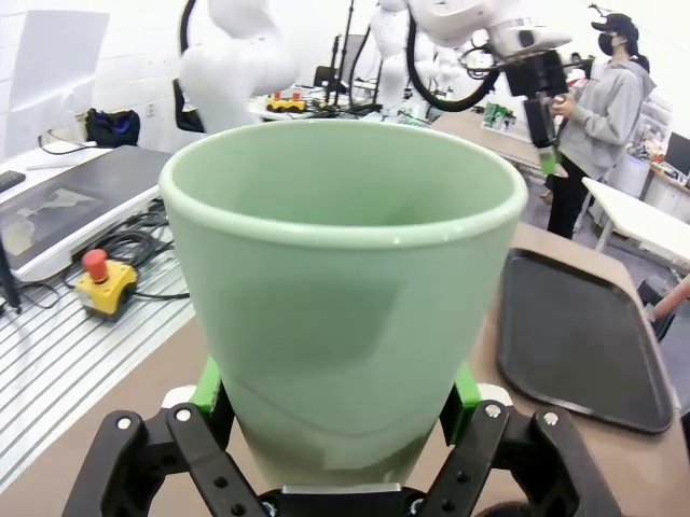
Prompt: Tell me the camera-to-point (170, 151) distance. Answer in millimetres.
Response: It's 2967 millimetres away.

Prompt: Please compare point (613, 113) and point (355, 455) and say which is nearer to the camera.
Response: Looks like point (355, 455).

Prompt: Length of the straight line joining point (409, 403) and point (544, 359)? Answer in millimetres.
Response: I'd say 402 millimetres.

